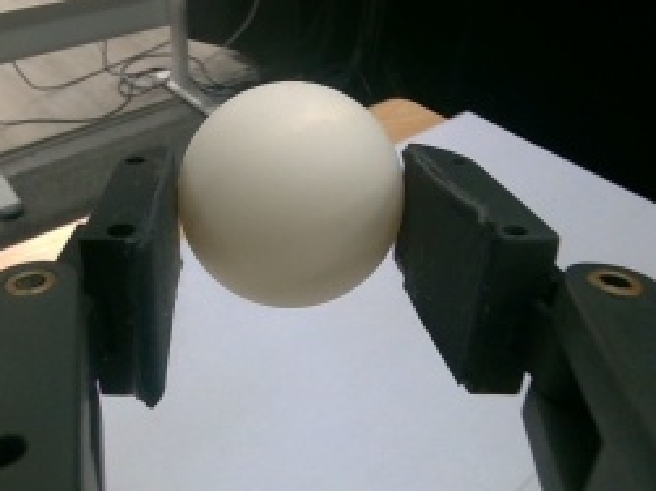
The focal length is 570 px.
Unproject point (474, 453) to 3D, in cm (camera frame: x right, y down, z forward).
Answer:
(8.7, 12.5, 35.6)

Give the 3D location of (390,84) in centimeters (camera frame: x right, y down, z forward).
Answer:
(17.9, -47.3, 170.1)

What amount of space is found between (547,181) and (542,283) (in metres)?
0.562

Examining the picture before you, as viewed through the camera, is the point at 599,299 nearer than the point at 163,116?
Yes

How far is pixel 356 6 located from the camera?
169.5cm

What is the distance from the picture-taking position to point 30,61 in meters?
2.195

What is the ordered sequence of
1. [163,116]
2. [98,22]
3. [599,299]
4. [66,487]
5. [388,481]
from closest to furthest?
[66,487], [599,299], [388,481], [98,22], [163,116]

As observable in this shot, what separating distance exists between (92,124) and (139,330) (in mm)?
2019

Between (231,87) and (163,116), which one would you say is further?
(231,87)

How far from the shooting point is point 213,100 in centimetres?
202.3

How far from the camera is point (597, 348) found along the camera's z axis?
2.63 inches

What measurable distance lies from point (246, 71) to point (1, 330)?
2.371 m

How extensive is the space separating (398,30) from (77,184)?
3.385 feet

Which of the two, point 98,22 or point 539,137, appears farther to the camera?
point 98,22

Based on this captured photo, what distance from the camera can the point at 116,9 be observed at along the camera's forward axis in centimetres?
178.8

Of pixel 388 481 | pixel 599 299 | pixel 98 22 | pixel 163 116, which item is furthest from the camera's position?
pixel 163 116

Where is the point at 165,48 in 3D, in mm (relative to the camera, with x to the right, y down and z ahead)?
(-717, -875, 2428)

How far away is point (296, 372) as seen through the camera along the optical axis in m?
0.382

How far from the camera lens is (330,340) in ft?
1.337

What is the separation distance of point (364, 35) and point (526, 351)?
65.12 inches

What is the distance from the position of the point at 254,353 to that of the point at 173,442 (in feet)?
0.277

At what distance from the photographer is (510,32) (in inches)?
54.74

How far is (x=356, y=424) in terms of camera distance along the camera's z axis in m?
0.359
